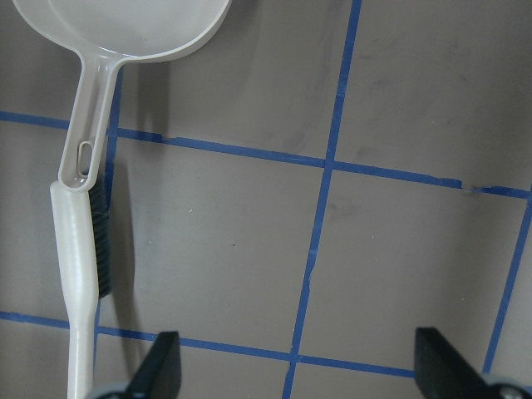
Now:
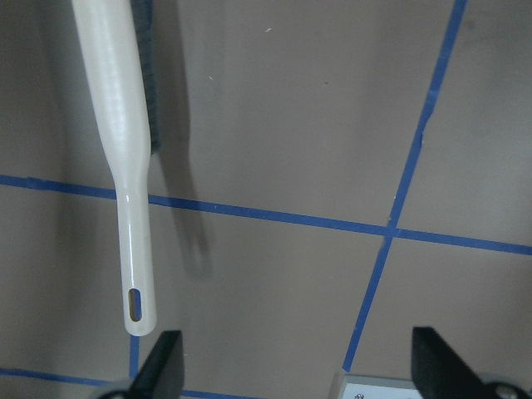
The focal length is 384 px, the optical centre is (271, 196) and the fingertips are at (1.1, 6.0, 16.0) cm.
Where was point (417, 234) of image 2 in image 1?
[317, 360]
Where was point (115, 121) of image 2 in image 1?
[73, 280]
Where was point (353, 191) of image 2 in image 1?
[261, 324]
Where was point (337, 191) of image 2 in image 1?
[248, 324]
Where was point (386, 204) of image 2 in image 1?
[288, 335]
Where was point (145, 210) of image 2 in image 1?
[89, 343]
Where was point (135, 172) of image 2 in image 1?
[84, 315]
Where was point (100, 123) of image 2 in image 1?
[63, 280]
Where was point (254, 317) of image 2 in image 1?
out of view
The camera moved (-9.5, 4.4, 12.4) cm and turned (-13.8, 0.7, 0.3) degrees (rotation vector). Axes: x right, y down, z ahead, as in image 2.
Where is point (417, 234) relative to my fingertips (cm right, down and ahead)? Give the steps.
Same point in image 1: (317, 360)
Lens distortion: small
Without the rotation = (317, 360) rotated by (13.8, -0.7, -0.3) degrees = (310, 259)
Parallax in x = 310 - 417 = -107 px
Pixels from centre = 310 - 271 = 39 px
Depth = (focal length * move right - pixels from centre * move ahead) / parallax = (384 * (-9.5) - 39 * 12.4) / (-107) = (-3648 - 483.6) / (-107) = -4131.6 / (-107) = 38.6 cm
Right of the camera = (x - centre x) * depth / focal length = (417 - 271) * 38.6 / 384 = 14.7 cm
Down from the camera = (y - centre y) * depth / focal length = (234 - 196) * 38.6 / 384 = 3.8 cm
Offset = (right, down, depth) - fingertips = (14.7, 3.8, 38.6) - (1.1, 6.0, 16.0) = (13.6, -2.2, 22.6) cm
Between the fingers? no
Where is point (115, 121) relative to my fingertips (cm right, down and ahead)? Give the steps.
Same point in image 1: (73, 280)
Lens distortion: small
Without the rotation = (73, 280) rotated by (13.8, -0.7, -0.3) degrees = (72, 187)
Parallax in y = 187 - 121 = 66 px
Pixels from centre = 187 - 196 = -9 px
Depth = (focal length * move down - pixels from centre * move ahead) / parallax = (384 * 4.4 - (-9) * 12.4) / 66 = (1689.6 - (-111.6)) / 66 = 1801.2 / 66 = 27.3 cm
Right of the camera = (x - centre x) * depth / focal length = (115 - 271) * 27.3 / 384 = -11.1 cm
Down from the camera = (y - centre y) * depth / focal length = (121 - 196) * 27.3 / 384 = -5.3 cm
Offset = (right, down, depth) - fingertips = (-11.1, -5.3, 27.3) - (1.1, 6.0, 16.0) = (-12.2, -11.3, 11.3) cm
Between the fingers? no
